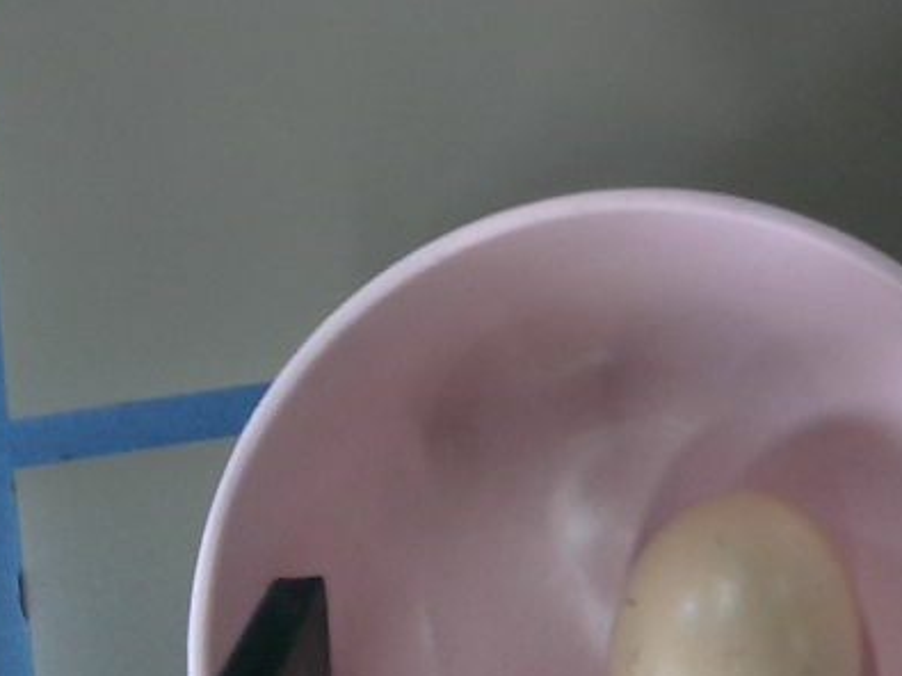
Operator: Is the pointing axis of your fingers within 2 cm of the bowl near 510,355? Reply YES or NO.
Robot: NO
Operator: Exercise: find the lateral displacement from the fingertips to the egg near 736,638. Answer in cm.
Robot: Right by 1.7 cm
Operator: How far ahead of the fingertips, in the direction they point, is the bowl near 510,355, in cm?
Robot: About 3.3 cm
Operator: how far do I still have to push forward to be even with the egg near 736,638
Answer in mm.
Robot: About 16 mm
